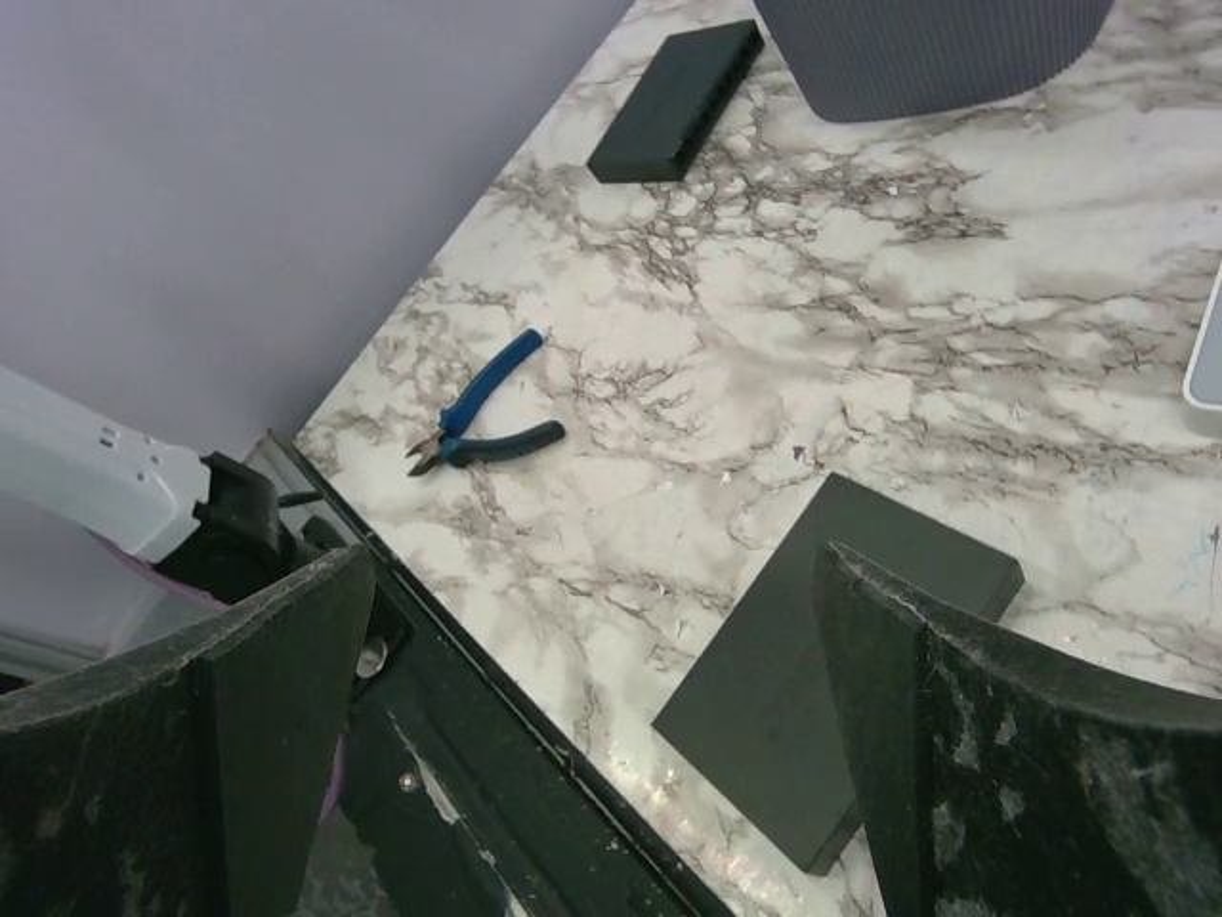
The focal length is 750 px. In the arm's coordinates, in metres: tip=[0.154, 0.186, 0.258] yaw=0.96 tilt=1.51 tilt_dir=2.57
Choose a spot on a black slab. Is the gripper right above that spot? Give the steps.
Black slab: at (749, 715)
Where the gripper would land: (903, 793)
Offset right in the image ≈ -0.057 m
Offset up in the image ≈ 0.037 m
Image right, in the arm's axes = (cos(yaw), sin(yaw)) = (cos(0.96), sin(0.96)) = (0.574, 0.819)
Image up, in the arm's axes = (-sin(yaw), cos(yaw)) = (-0.819, 0.574)
Move = offset right × image right + offset up × image up = -0.057 × (0.574, 0.819) + 0.037 × (-0.819, 0.574) = (-0.063, -0.025) m
New position = tip + move = (0.154, 0.186) + (-0.063, -0.025) = (0.091, 0.161) m
Length of the move = √((-0.063)² + (-0.025)²) = 0.068 m
Lined up (within 0.02 m)? 0.068 ≥ 0.02, so no
